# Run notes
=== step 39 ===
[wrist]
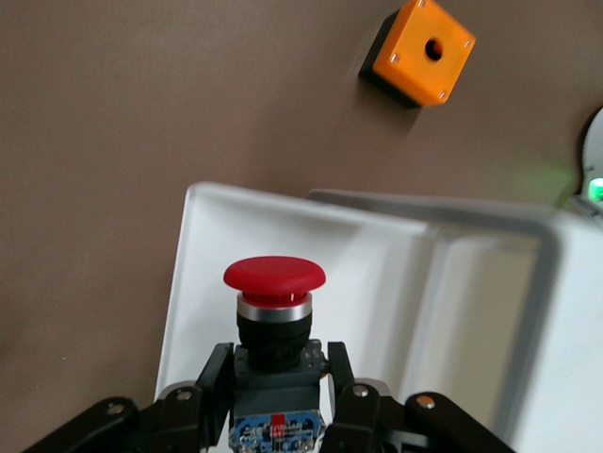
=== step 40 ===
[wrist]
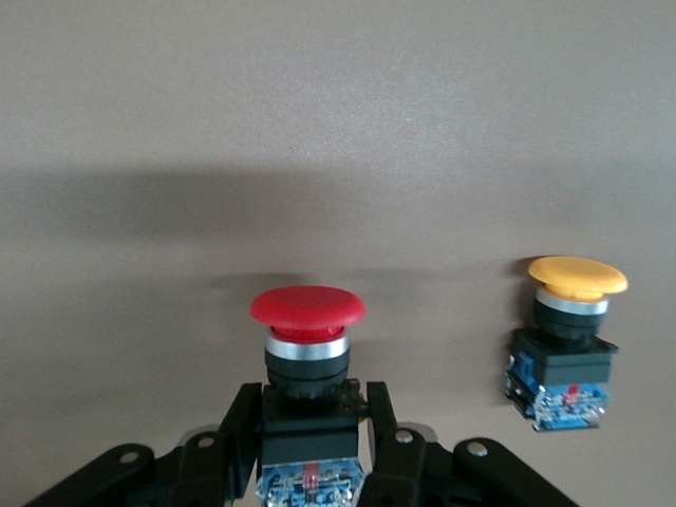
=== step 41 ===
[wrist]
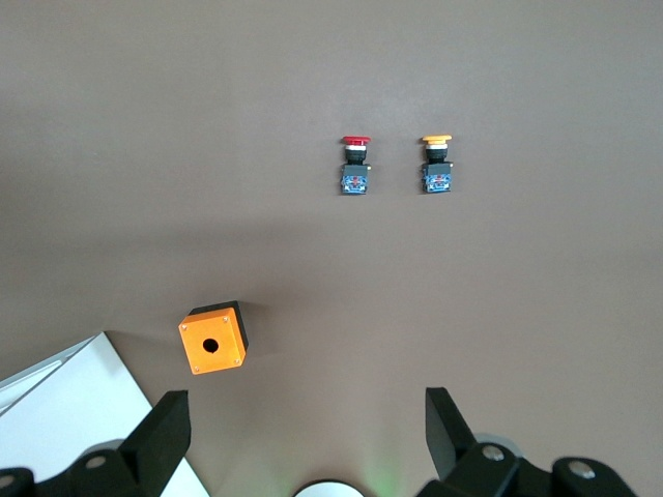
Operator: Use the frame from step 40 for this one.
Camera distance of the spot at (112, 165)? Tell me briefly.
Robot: Looks like 16.5cm.
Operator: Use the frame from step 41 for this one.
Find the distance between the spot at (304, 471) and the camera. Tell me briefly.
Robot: About 67.3cm from the camera.
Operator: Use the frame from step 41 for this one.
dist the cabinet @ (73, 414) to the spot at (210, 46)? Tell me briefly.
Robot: Looks like 49.4cm.
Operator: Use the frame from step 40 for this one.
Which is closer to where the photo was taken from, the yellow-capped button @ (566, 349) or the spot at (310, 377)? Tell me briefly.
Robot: The spot at (310, 377), I think.
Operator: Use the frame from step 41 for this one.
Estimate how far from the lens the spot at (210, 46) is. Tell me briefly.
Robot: Approximately 52.7cm.
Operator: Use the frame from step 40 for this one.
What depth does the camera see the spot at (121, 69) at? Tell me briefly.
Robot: That's 15.8cm.
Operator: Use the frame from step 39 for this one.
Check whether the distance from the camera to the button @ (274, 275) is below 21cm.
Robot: Yep.
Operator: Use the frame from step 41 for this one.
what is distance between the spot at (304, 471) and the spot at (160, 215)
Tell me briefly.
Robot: Close to 47.8cm.
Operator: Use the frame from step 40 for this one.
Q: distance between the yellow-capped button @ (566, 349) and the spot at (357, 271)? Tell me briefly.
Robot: Straight line: 9.9cm.
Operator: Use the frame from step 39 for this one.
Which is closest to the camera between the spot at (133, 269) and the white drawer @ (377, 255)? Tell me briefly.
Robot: Going with the white drawer @ (377, 255).
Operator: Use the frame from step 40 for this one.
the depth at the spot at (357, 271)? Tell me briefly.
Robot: It's roughly 18.6cm from the lens.
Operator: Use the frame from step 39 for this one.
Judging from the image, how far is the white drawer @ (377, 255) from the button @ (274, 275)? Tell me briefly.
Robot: Approximately 13.9cm.
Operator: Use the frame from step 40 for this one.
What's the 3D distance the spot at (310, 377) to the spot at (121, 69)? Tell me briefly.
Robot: Close to 13.8cm.
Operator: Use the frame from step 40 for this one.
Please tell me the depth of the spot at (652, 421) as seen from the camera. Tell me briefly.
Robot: Around 22.3cm.
